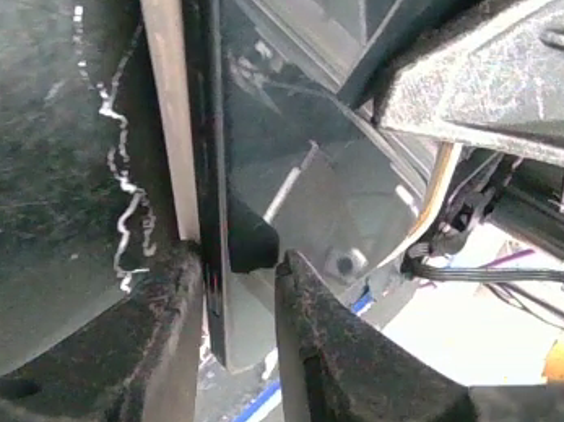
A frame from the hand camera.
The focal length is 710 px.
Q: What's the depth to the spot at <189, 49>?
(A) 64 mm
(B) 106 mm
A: B
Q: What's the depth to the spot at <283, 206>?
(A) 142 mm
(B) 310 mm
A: A
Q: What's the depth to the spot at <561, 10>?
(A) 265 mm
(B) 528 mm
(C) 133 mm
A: C
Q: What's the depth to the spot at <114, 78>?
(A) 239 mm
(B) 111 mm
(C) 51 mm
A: B
